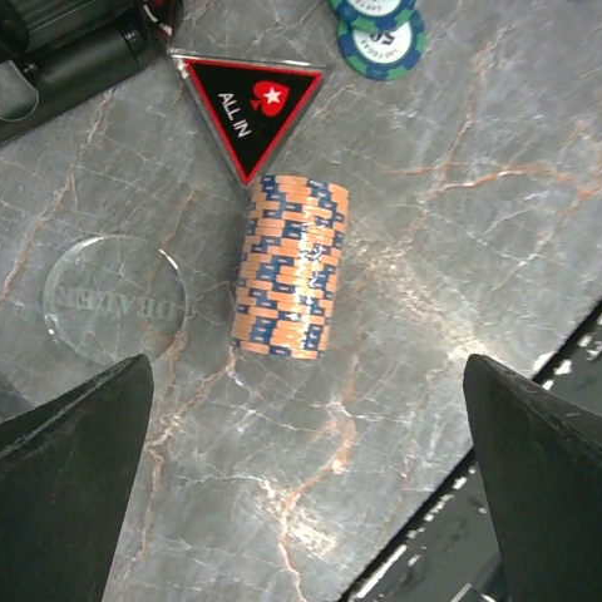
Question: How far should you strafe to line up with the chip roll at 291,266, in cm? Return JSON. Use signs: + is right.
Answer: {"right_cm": -0.6}

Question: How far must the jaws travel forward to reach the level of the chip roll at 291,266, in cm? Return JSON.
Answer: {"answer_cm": 5.7}

